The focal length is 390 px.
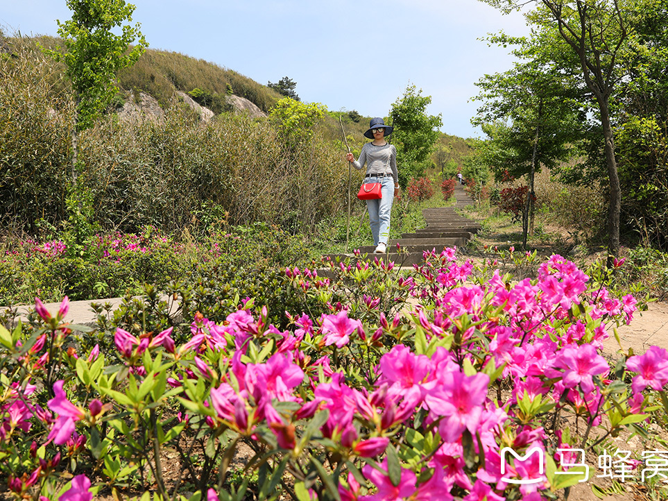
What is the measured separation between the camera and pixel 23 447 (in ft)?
4.31

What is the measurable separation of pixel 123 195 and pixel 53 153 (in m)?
1.07

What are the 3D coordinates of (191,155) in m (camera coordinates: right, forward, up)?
(-2.51, 6.83, 1.67)

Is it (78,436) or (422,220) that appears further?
(422,220)

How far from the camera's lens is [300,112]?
367 inches

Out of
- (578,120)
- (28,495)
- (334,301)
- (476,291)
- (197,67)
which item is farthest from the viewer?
(197,67)

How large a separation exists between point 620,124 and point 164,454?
9072 millimetres

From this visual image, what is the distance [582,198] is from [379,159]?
7.86m

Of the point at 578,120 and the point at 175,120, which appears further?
the point at 578,120

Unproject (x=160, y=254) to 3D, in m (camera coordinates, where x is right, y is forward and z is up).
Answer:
(-1.81, 4.07, -0.04)

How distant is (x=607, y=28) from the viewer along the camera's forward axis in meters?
6.52

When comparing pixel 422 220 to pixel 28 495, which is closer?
pixel 28 495

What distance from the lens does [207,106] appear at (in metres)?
31.7

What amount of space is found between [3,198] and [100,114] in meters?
1.84

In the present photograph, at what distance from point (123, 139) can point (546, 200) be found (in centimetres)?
1399

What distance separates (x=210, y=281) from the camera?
252 cm

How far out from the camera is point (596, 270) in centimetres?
251

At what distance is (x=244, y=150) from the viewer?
7.42 m

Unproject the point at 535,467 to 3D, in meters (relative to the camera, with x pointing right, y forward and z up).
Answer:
(0.41, 0.79, -0.44)

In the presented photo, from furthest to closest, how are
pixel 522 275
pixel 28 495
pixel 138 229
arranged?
pixel 138 229, pixel 522 275, pixel 28 495

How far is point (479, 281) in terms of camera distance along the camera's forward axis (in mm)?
2065

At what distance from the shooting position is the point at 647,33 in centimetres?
811

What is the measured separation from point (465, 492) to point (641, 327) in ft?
12.3
